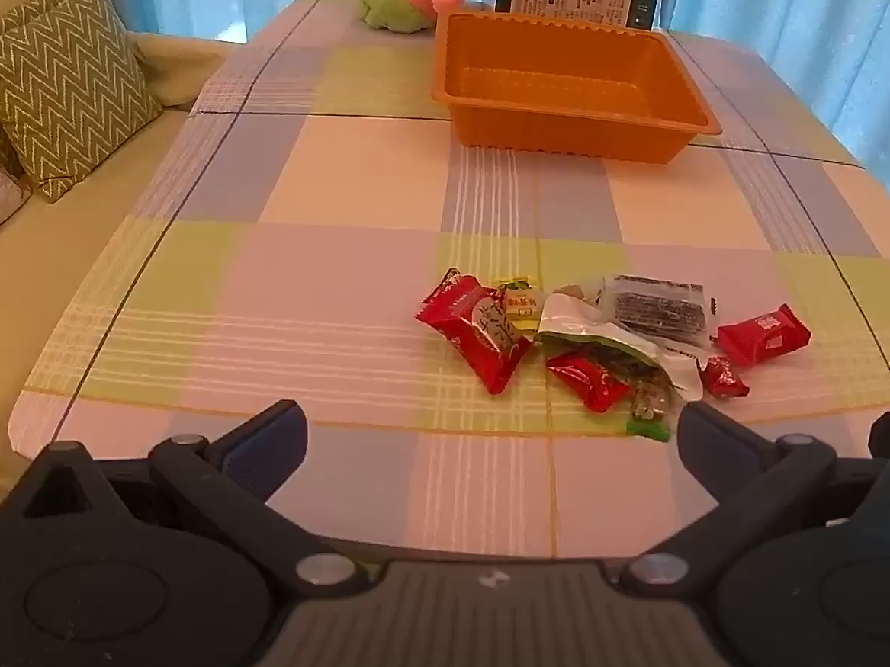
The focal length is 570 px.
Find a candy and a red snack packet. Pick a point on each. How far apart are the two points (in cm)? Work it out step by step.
Candy: at (599, 389), depth ≈ 33.1 cm
Red snack packet: at (463, 310), depth ≈ 33.2 cm
Offset in the image plane ≈ 9.3 cm
Depth offset = 33.2 - 33.1 = 0.1 cm
Distance = sqrt(offset in the image plane^2 + depth offset^2) = sqrt(9.3^2 + 0.1^2) = 9.3 cm
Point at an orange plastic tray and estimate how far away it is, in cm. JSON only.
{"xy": [522, 83], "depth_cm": 62.4}
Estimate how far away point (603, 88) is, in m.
0.641
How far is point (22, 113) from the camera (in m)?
0.790
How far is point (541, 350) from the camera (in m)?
0.363
